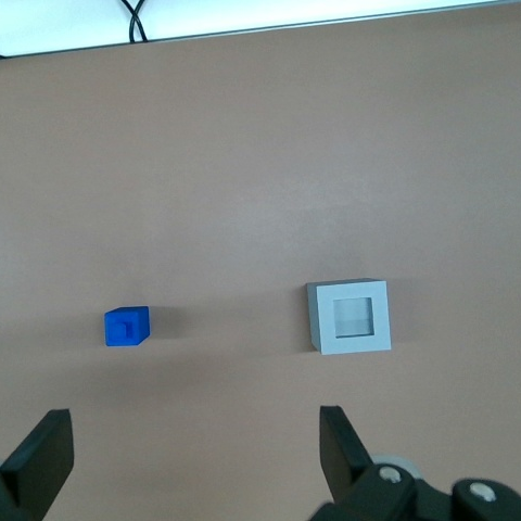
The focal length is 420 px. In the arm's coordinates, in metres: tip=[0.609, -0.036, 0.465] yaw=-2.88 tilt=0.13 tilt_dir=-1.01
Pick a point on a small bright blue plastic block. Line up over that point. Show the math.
Small bright blue plastic block: at (126, 325)
Spot straight below the gripper: (234, 295)
Offset right in the image ≈ -0.144 m
Offset up in the image ≈ -0.033 m
Image right, in the arm's axes = (cos(yaw), sin(yaw)) = (cos(-2.88), sin(-2.88)) = (-0.966, -0.259)
Image up, in the arm's axes = (-sin(yaw), cos(yaw)) = (0.259, -0.966)
Move = offset right × image right + offset up × image up = -0.144 × (-0.966, -0.259) + (-0.033) × (0.259, -0.966) = (0.131, 0.069) m
Target = tip + move = (0.609, -0.036) + (0.131, 0.069) = (0.740, 0.033) m
Distance to move = √(0.131² + 0.069²) = 0.148 m
Lined up to begin with (within 0.02 m)? 0.148 ≥ 0.02, so no
